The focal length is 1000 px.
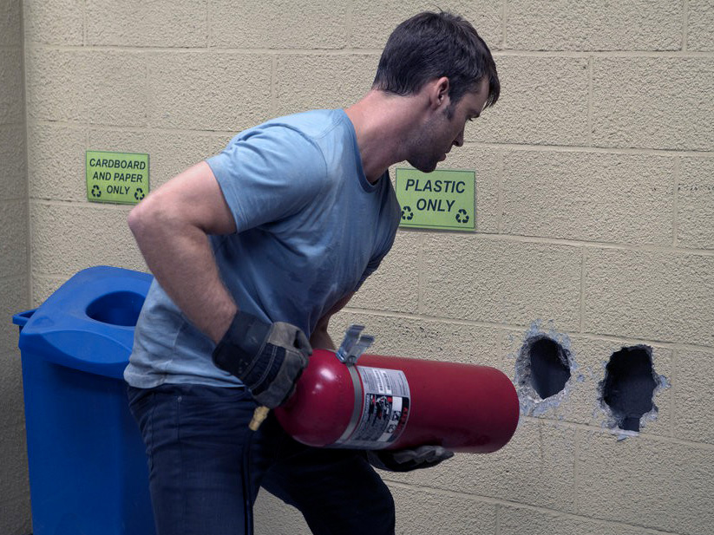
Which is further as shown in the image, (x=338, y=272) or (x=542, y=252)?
(x=542, y=252)

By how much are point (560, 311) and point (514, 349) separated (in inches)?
7.0

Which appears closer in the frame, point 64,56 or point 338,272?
point 338,272

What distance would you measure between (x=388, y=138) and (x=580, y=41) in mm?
909

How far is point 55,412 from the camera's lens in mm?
2899

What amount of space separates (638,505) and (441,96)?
140 cm

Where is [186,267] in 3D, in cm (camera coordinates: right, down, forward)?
(-32, 0, 186)

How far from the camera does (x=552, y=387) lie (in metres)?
2.94

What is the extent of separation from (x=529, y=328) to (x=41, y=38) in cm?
189

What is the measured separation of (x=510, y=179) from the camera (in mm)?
2858

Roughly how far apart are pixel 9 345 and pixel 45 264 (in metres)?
0.30

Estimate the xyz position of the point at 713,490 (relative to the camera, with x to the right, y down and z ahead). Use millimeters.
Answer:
(977, 611, 2763)

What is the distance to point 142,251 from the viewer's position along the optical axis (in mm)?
1888

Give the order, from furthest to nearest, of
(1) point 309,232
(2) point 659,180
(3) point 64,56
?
(3) point 64,56 > (2) point 659,180 > (1) point 309,232

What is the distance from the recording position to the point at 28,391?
2.95 meters

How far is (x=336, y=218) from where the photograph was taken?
2021 millimetres

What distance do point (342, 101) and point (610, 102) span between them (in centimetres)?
78

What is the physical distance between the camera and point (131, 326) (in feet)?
9.60

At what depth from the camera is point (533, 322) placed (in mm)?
2892

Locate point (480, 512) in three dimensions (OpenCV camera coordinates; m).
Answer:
(0.37, 0.74, 3.03)

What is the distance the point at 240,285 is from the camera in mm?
2064

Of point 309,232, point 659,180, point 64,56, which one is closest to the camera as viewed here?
point 309,232
